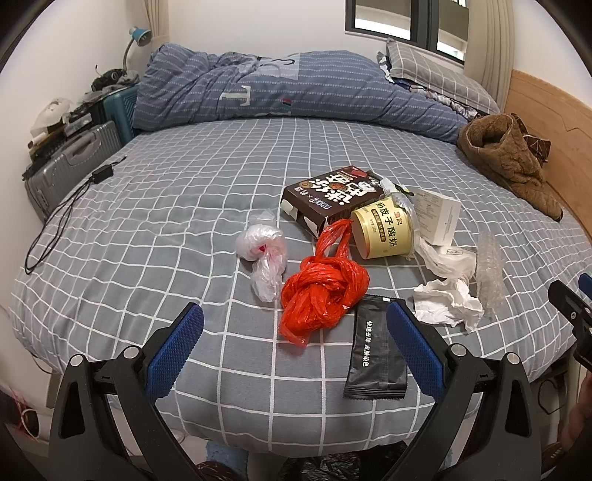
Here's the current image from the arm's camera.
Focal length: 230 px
1. Which has more distance from the camera: the bed @ (148, 229) or the red bag @ (323, 292)?
A. the bed B. the red bag
A
2. what depth is pixel (413, 126) at
A. 29.7 in B. 53.2 in
A
3. Tell me the distance from the viewpoint to the black packet @ (375, 355).
A. 72.5 in B. 7.6 in C. 34.2 in D. 16.1 in
B
4. Seen from the camera, which is farther off, pixel (222, 315) or pixel (408, 358)?
A. pixel (222, 315) B. pixel (408, 358)
A
5. What depth would a depth sensor at the camera report for pixel (354, 397)?
A. 6.7 in B. 18.1 in C. 29.9 in D. 11.0 in
A
6. Is pixel (187, 117) nearer the camera than pixel (392, 400) is?
A. No B. Yes
A
7. If I'm looking through this camera, how far away is pixel (330, 245)?
A. 10.2 in B. 5.6 in C. 3.1 in
A
